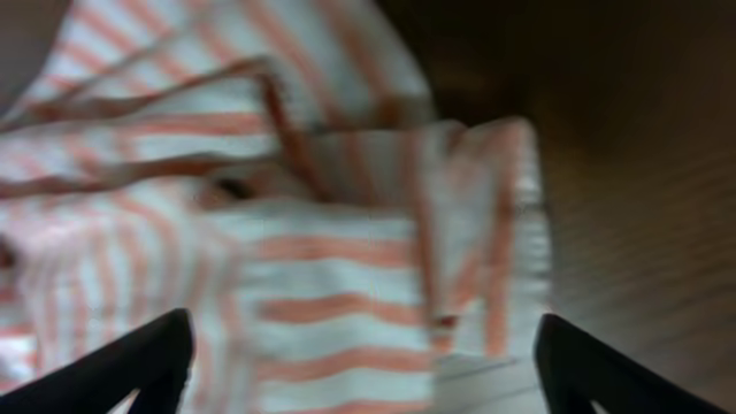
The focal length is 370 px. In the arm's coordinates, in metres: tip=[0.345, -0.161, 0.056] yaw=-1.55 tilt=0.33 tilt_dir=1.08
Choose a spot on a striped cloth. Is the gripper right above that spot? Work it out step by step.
Striped cloth: at (353, 268)
Going straight down, the gripper lands at: (411, 248)
Gap right in the picture ≈ -0.018 m
Gap up in the picture ≈ -0.002 m
Picture right, in the arm's axes = (cos(yaw), sin(yaw)) = (cos(-1.55), sin(-1.55)) = (0.021, -1.000)
Picture up, in the arm's axes = (-sin(yaw), cos(yaw)) = (1.000, 0.021)
Move = gap right · picture right + gap up · picture up = -0.018 · (0.021, -1.000) + (-0.002) · (1.000, 0.021) = (-0.002, 0.018) m
Goal = tip + move = (0.345, -0.161) + (-0.002, 0.018) = (0.343, -0.143) m
Distance to move = √((-0.002)² + 0.018²) = 0.018 m
Lined up (within 0.02 m)? 0.018 < 0.02, so yes
